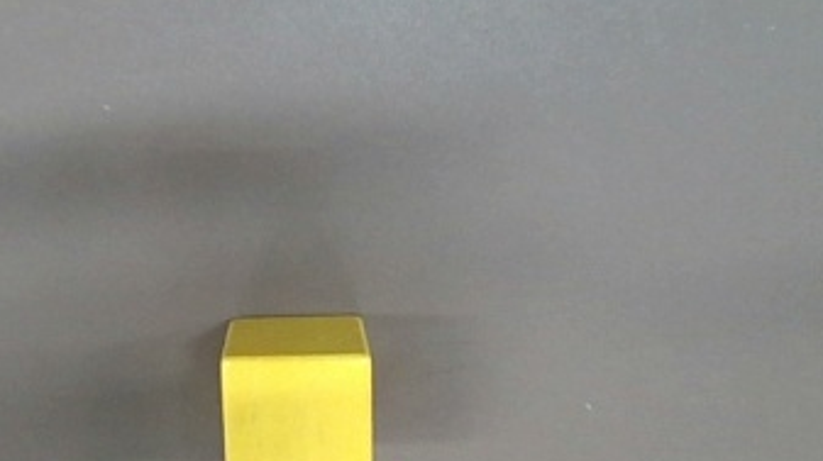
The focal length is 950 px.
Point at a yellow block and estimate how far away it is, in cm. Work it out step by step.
Location: (296, 408)
Edges: (221, 406), (374, 406)
Size in the image = 374 - 221 = 153 px
Actual size ~ 4.9 cm
Depth = focal length * actual size / size in the image = 950 * 4.9 / 153 = 30.4 cm
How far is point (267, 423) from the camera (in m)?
0.306
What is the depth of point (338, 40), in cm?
32.7
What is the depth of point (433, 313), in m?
0.348
